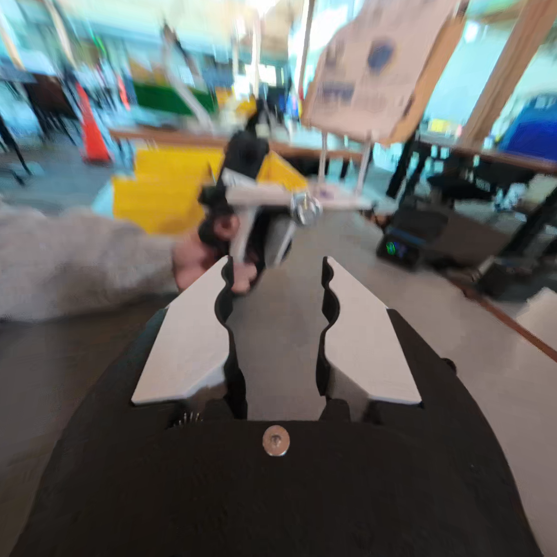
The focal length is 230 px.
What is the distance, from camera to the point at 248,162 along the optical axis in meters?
0.269

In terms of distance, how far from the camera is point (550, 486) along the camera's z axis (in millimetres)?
178

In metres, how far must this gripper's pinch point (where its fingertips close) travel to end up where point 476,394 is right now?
0.247

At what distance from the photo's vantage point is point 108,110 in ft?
14.929

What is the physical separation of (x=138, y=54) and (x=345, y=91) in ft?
20.895

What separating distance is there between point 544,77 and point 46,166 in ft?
19.367

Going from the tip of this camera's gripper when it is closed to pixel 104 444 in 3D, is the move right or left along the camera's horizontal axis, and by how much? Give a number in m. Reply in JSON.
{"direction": "left", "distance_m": 0.039}

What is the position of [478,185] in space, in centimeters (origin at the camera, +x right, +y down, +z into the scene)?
(169.9, -79.2, 198.5)

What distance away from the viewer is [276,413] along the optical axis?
196 millimetres

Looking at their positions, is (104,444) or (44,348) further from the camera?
(44,348)

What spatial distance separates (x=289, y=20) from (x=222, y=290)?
7349mm

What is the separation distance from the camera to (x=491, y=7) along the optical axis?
332.5cm

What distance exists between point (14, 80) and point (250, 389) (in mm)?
4766

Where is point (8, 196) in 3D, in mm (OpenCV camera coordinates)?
(-2156, -657, 1868)

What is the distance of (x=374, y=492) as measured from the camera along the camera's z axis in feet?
0.141

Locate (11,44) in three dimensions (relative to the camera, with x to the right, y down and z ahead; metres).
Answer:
(-4.530, -3.973, 3.969)

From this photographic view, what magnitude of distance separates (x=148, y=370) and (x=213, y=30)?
7087mm

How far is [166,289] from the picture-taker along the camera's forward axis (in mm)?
269

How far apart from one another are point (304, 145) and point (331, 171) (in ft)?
11.680

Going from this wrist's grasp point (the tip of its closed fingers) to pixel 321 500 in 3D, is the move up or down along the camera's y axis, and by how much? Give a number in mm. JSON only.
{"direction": "down", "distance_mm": 53}

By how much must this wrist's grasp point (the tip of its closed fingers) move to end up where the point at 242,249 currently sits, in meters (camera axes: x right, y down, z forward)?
(-0.028, -0.010, 0.034)

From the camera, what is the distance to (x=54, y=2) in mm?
4027

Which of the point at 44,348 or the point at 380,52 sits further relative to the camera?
the point at 380,52

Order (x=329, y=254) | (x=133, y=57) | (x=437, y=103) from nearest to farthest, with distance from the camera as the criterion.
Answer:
1. (x=329, y=254)
2. (x=133, y=57)
3. (x=437, y=103)

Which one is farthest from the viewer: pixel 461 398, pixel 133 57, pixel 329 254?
pixel 133 57

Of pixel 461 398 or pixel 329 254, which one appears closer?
pixel 461 398

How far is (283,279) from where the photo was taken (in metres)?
0.343
